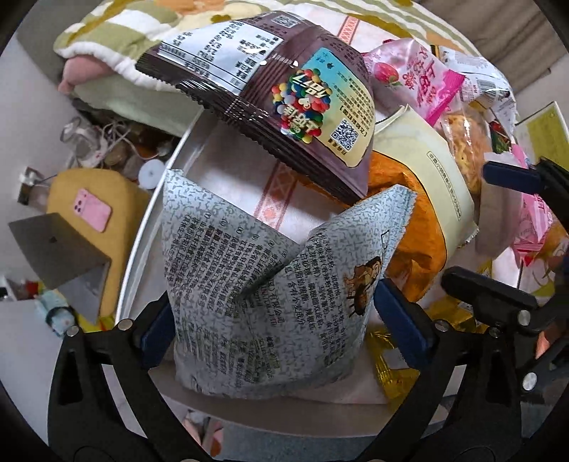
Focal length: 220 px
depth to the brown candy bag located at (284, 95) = 7.9 cm.
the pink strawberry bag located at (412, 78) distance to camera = 12.6 cm.
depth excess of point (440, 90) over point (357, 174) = 4.2 cm.
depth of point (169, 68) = 6.7 cm.
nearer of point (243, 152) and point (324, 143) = Point (324, 143).
